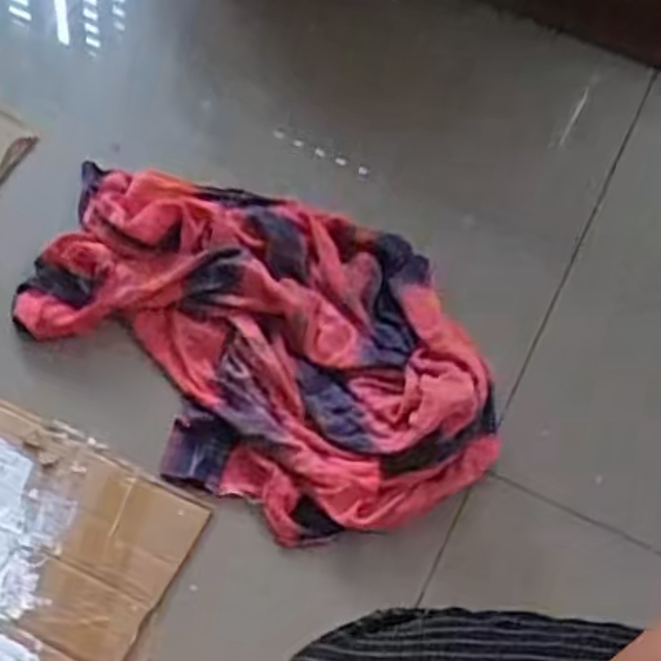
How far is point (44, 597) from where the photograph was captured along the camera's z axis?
680mm

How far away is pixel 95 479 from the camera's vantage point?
2.431 ft

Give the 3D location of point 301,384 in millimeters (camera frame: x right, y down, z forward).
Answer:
(-25, 47, 794)

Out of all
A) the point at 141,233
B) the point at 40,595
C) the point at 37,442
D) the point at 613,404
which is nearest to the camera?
the point at 40,595

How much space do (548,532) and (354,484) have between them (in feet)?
0.547

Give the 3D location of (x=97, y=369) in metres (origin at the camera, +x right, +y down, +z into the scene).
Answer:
(-0.206, 0.034, 0.805)

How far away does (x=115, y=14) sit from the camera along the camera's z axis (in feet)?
4.767

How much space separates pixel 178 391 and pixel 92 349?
85 mm

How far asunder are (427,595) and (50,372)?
1.237 ft

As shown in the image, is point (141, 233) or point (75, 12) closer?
point (141, 233)

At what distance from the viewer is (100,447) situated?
2.496ft

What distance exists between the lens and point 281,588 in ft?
2.327

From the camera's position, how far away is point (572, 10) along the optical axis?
3.693 ft

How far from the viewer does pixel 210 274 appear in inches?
32.47

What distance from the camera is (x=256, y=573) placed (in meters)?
0.715

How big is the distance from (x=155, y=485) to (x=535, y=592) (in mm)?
320

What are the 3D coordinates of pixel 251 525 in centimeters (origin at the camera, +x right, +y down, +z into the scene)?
(-6.4, 15.8, 73.8)

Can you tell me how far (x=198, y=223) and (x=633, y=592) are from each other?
0.480 metres

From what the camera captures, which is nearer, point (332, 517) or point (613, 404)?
point (332, 517)

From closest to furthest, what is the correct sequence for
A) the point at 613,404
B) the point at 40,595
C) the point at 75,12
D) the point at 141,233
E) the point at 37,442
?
1. the point at 40,595
2. the point at 37,442
3. the point at 141,233
4. the point at 613,404
5. the point at 75,12

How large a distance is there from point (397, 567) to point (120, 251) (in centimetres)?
36.9

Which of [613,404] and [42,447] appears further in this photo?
[613,404]

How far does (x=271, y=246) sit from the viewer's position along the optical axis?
34.25 inches
